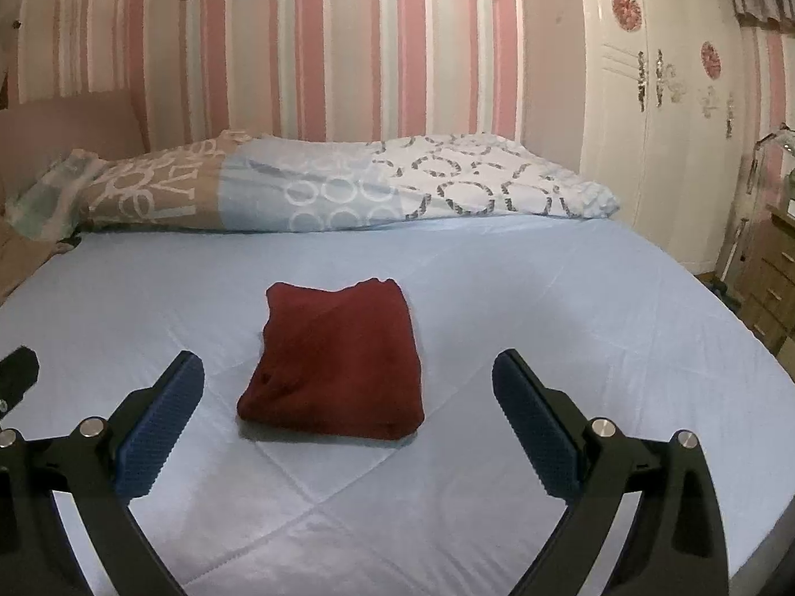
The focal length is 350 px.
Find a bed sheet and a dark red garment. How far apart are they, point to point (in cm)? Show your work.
Bed sheet: at (282, 530), depth ≈ 25.8 cm
Dark red garment: at (340, 368), depth ≈ 40.4 cm
Offset in the image plane ≈ 14.0 cm
Depth offset = 40.4 - 25.8 = 14.6 cm
Distance = √(offset in the image plane² + depth offset²) = √(14.0² + 14.6²) = 20.2 cm
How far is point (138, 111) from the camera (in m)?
1.714
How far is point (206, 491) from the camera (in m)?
0.290
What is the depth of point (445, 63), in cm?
160.8
